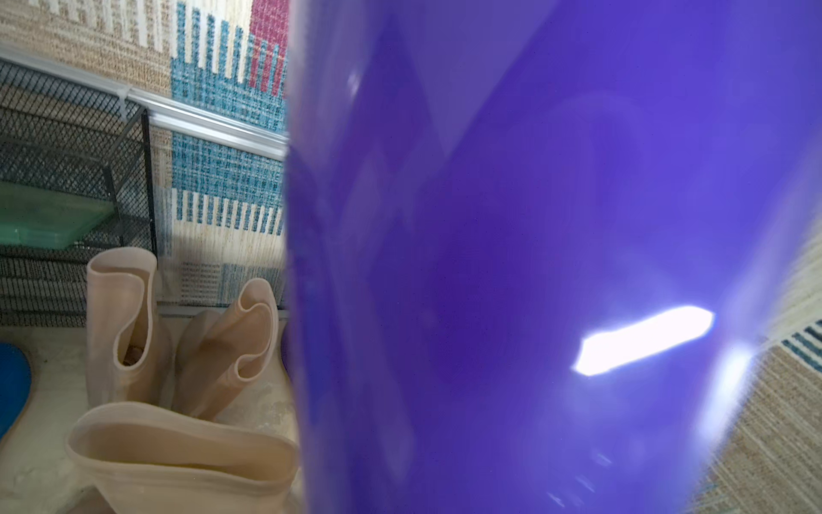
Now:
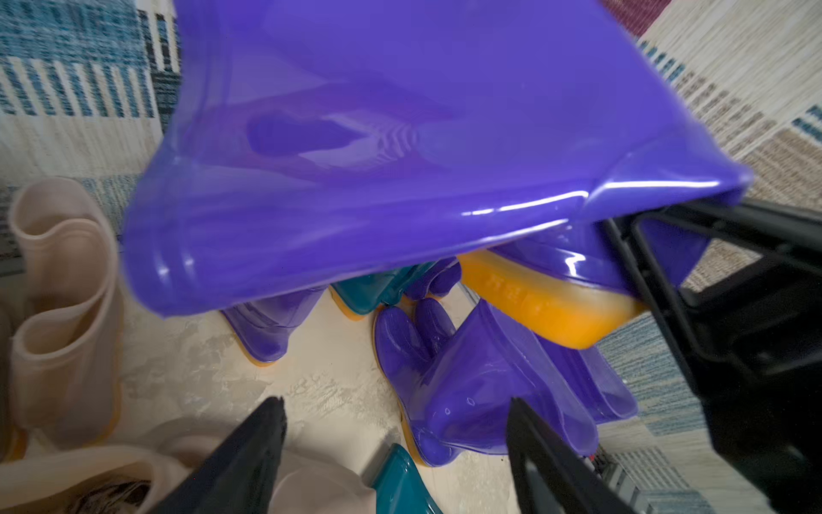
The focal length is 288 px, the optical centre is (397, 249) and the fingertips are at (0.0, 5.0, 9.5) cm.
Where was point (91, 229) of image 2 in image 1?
[265, 310]
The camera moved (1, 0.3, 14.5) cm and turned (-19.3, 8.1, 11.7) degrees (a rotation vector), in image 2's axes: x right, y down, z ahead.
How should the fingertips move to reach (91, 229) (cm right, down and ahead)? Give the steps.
Match in image 1: (265, 310)
Lens distortion: small
Without the rotation = (265, 310) rotated by (19.3, -8.1, -11.7) degrees = (223, 244)
Disparity in x = 223 - 91 = 132 px
Pixels from centre = 223 - 397 = -174 px
Depth = (focal length · move right - pixels from centre · move ahead) / disparity = (288 · 1 - (-174) · 14.5) / 132 = (288 - (-2523)) / 132 = 2811 / 132 = 21.3 cm
Right of the camera = (x - centre x) · depth / focal length = (91 - 397) · 21.3 / 288 = -22.6 cm
Down from the camera = (y - centre y) · depth / focal length = (229 - 249) · 21.3 / 288 = -1.5 cm
Offset = (right, down, depth) - fingertips = (-22.6, -1.5, 21.3) - (0.0, 5.0, 9.5) = (-22.6, -6.5, 11.8) cm
Between the fingers? no
